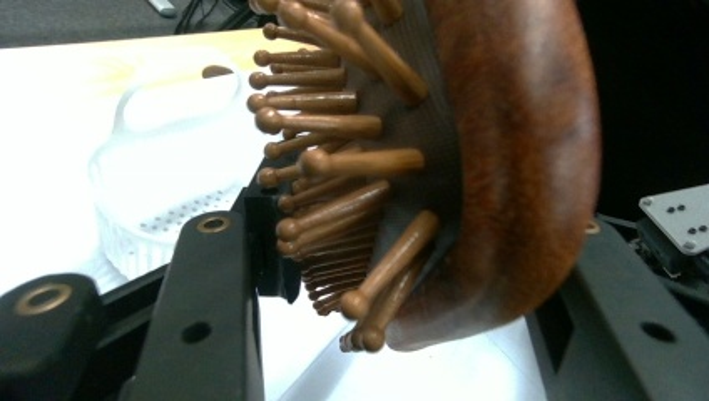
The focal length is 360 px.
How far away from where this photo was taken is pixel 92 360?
6.4cm

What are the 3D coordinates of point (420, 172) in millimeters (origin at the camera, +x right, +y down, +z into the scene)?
(13, -6, 74)

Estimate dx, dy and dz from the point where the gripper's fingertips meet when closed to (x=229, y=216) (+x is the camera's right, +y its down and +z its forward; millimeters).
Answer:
(-34, 8, -23)

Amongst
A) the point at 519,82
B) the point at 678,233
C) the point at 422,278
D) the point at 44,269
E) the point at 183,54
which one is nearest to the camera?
the point at 519,82

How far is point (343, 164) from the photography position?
0.229ft

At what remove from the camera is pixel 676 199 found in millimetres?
285

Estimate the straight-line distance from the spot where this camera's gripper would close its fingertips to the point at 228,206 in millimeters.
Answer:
240

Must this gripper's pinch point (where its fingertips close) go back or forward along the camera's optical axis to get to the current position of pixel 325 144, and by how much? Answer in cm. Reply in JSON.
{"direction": "back", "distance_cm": 1.9}

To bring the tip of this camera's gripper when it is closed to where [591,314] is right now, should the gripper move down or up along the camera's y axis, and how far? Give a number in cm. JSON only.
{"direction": "down", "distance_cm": 2.4}

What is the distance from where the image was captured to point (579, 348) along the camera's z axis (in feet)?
0.214

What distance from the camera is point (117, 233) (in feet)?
0.716

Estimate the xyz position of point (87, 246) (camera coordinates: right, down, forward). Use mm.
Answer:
(-188, 32, 254)

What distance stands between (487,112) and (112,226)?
0.235 meters

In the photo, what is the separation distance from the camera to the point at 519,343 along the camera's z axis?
397mm

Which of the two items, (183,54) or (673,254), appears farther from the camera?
(183,54)

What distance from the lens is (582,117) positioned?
49 millimetres

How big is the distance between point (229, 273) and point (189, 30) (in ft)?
5.881

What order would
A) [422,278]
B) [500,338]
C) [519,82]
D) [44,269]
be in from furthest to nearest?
1. [500,338]
2. [44,269]
3. [422,278]
4. [519,82]

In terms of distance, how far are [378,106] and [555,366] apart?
0.068m

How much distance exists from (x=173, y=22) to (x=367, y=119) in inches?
70.31

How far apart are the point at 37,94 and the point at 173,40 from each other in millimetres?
176

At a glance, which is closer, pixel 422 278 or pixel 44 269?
pixel 422 278

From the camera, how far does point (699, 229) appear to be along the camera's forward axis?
0.270m

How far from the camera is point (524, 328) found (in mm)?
413

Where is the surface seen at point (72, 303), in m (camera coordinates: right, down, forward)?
(-0.049, 0.018, 0.062)

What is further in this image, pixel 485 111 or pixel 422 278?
pixel 422 278

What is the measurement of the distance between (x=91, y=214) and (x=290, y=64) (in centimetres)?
24.9
